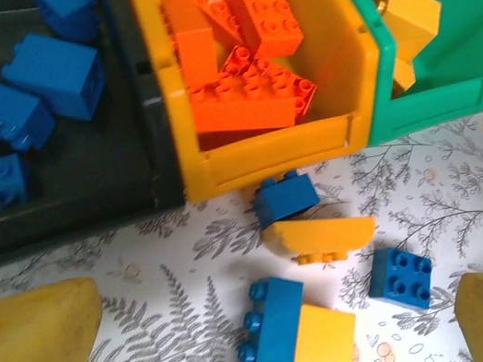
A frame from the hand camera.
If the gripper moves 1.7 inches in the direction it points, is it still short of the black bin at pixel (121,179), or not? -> Yes.
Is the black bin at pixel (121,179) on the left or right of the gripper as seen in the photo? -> Left.
